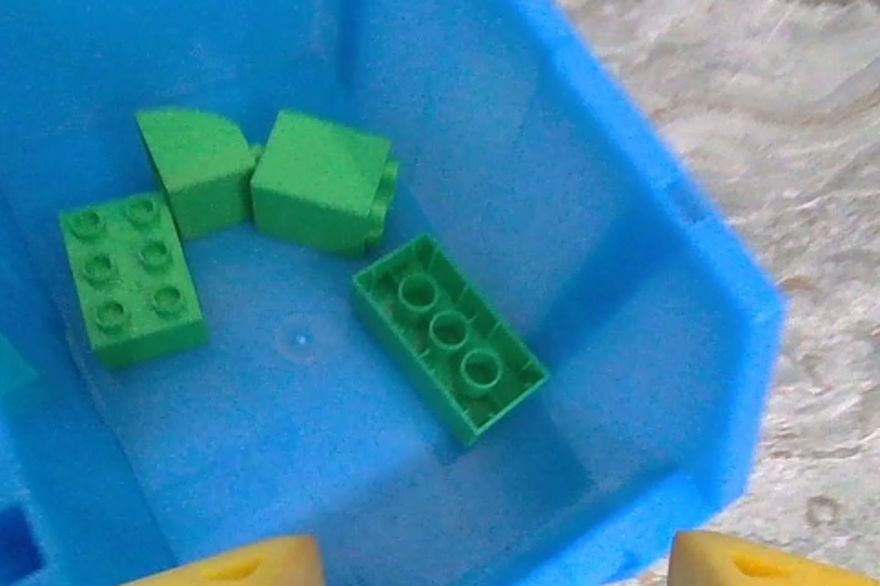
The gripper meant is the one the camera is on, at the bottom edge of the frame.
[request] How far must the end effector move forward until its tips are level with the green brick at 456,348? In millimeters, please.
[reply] 129 millimeters
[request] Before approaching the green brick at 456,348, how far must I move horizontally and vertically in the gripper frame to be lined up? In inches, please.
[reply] 0.4 inches to the left; 1.5 inches down
